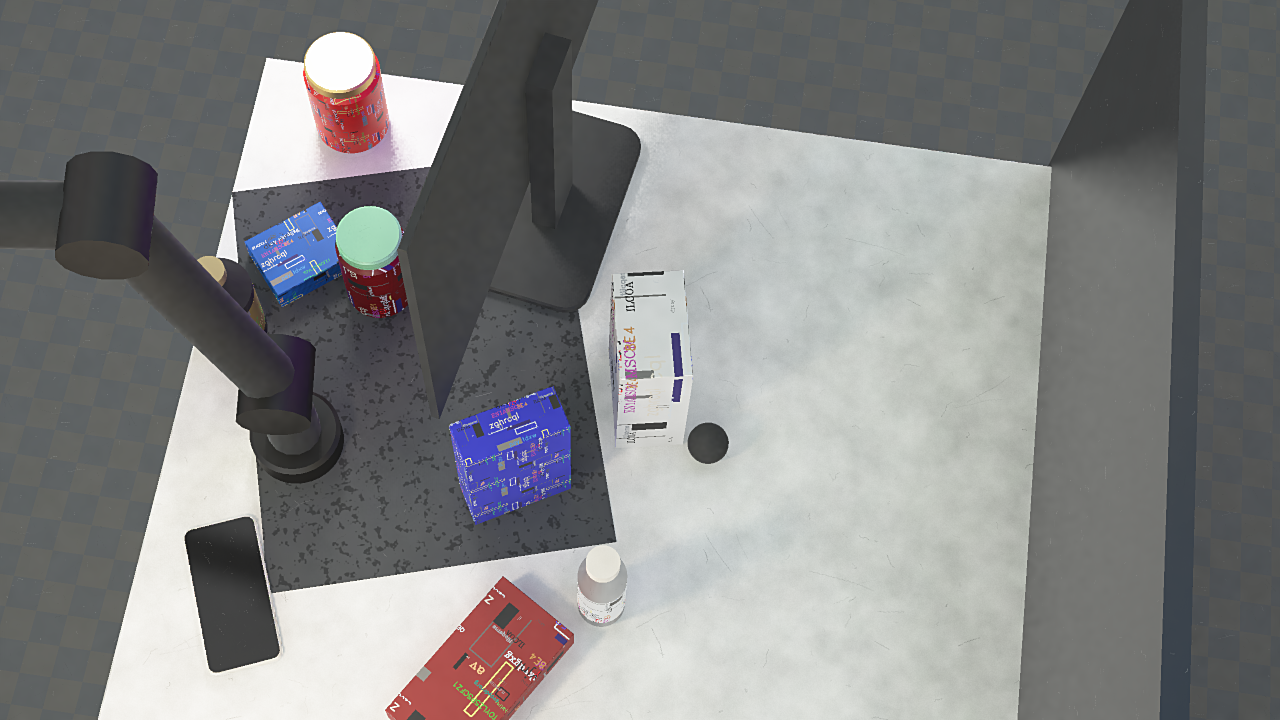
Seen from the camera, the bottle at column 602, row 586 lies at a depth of 5 feet.
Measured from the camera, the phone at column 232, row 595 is 6 feet away.
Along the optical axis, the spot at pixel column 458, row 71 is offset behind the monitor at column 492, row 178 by 3 feet.
